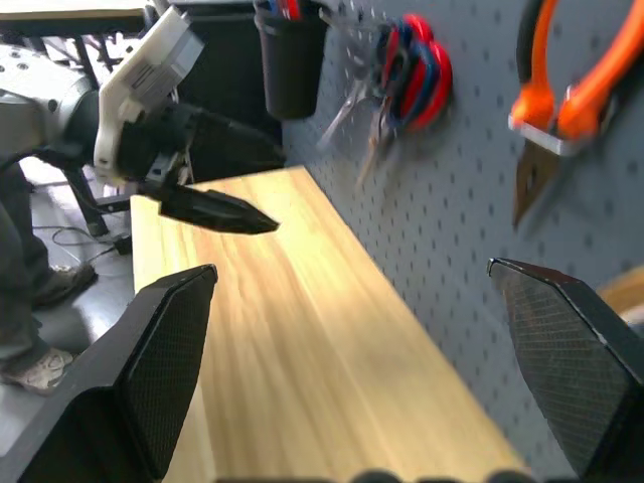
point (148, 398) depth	0.067 meters
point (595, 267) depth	0.227 meters
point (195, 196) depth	0.287 meters
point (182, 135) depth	0.273 meters
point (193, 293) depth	0.089 meters
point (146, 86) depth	0.250 meters
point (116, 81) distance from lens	0.240 meters
